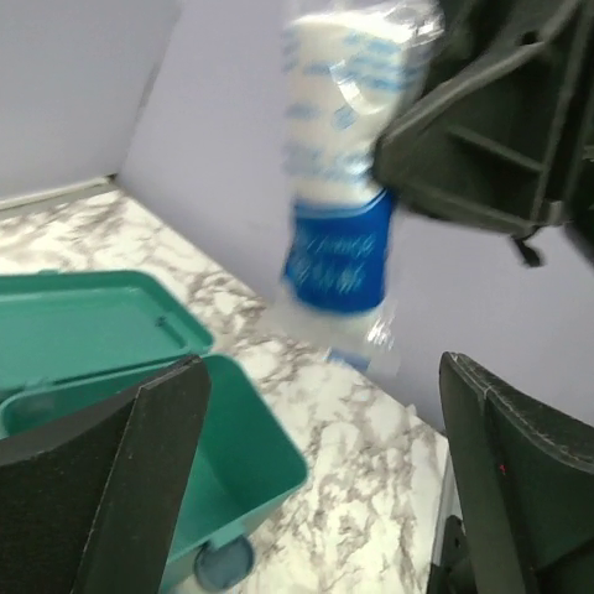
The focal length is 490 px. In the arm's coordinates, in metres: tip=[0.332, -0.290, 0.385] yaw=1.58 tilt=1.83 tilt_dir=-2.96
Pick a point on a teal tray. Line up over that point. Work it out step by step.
Teal tray: pixel (249, 467)
Going straight down, the gripper lands at: (322, 363)
Offset right in the image ~ 0.087 m, ignoring height (the point only appears left of the landing spot because of the viewpoint)
Offset up in the image ~ 0.211 m, ignoring height (the point only appears below the landing spot because of the viewpoint)
Image right, in the arm's axes = (cos(yaw), sin(yaw)) = (cos(1.58), sin(1.58)) = (-0.009, 1.000)
Image up, in the arm's axes = (-sin(yaw), cos(yaw)) = (-1.000, -0.009)
Move = offset right * image right + offset up * image up = 0.087 * (-0.009, 1.000) + 0.211 * (-1.000, -0.009) = (-0.212, 0.085) m
New position = tip + move = (0.332, -0.290) + (-0.212, 0.085) = (0.120, -0.205) m
Distance to move = sqrt((-0.212)**2 + 0.085**2) = 0.228 m
Lined up before the move (within 0.02 m)? 0.228 >= 0.02, so no
